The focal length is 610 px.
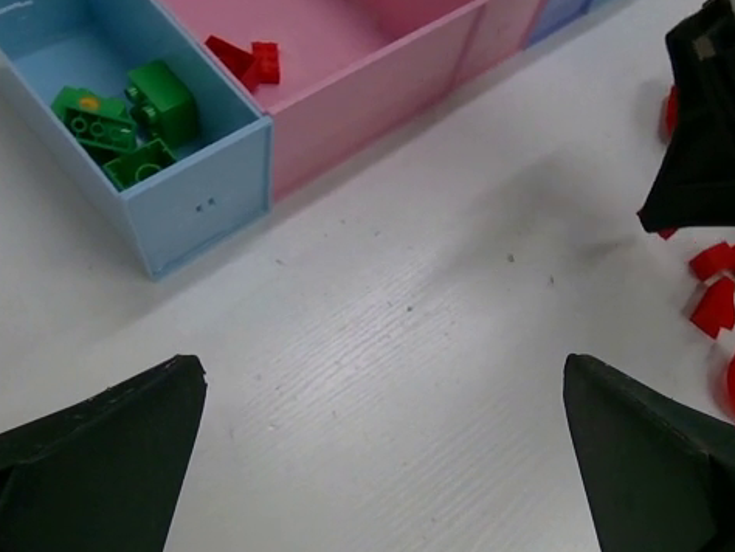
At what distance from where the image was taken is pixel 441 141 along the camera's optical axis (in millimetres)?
382

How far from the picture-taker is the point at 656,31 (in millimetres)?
465

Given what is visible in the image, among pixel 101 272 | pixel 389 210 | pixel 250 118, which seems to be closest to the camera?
pixel 250 118

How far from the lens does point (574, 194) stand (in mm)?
379

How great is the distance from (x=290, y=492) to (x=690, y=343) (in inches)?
9.50

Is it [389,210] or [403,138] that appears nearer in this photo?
[389,210]

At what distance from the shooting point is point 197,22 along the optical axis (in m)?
0.390

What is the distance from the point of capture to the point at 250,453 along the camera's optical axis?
0.920 ft

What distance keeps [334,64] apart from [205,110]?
106 mm

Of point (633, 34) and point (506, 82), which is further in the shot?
point (633, 34)

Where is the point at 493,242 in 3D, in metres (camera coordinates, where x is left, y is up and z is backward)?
(-0.074, 0.019, -0.353)

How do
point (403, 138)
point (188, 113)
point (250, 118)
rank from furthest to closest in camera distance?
1. point (403, 138)
2. point (188, 113)
3. point (250, 118)

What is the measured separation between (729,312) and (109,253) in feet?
1.130

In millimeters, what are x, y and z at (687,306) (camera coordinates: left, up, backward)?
(-193, -18, -353)

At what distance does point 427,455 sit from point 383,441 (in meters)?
0.022

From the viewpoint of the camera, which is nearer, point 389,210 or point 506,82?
point 389,210

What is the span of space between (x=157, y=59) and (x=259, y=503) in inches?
9.30

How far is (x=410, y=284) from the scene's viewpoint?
333 mm

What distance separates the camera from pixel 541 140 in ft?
1.298

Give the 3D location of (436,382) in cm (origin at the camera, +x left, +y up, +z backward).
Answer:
(-3.6, -5.5, -30.9)

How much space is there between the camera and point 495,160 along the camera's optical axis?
1.253 feet

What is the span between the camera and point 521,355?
32.3cm

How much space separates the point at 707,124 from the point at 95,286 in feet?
1.004
